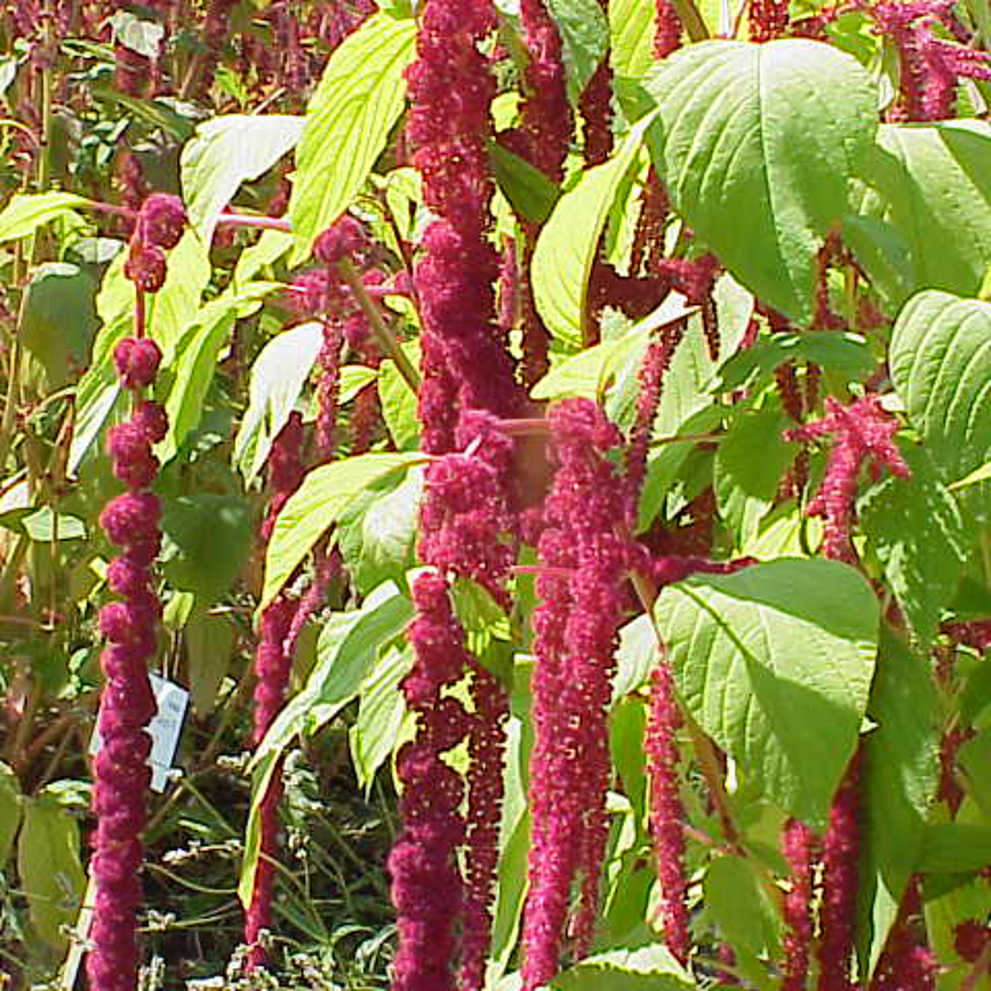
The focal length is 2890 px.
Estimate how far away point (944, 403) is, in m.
1.60
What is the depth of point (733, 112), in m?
1.57
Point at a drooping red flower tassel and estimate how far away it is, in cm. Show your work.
Location: (572, 682)
Edges: (544, 983), (589, 405)
Size in pixels = √((589 − 544)² + (983 − 405)²) = 580 px
Real size ≈ 28.8 cm
Depth = focal length × real size / size in pixels = 2890 × 28.8 / 580 = 143.5 cm
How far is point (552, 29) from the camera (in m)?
1.65
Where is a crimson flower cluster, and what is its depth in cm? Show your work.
Location: (847, 463)
Edges: (830, 556), (864, 397)
Size in pixels = √((864 − 830)² + (556 − 397)²) = 163 px
Real size ≈ 8.9 cm
Depth = focal length × real size / size in pixels = 2890 × 8.9 / 163 = 157.8 cm
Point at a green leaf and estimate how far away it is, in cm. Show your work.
Location: (897, 783)
Edges: (872, 969), (905, 647)
Size in pixels = √((905 − 872)² + (969 − 647)²) = 324 px
Real size ≈ 18.2 cm
Depth = focal length × real size / size in pixels = 2890 × 18.2 / 324 = 162.3 cm
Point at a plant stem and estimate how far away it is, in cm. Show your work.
Location: (378, 325)
Edges: (341, 261), (418, 393)
Size in pixels = √((418 − 341)² + (393 − 261)²) = 153 px
Real size ≈ 10.0 cm
Depth = focal length × real size / size in pixels = 2890 × 10.0 / 153 = 188.9 cm
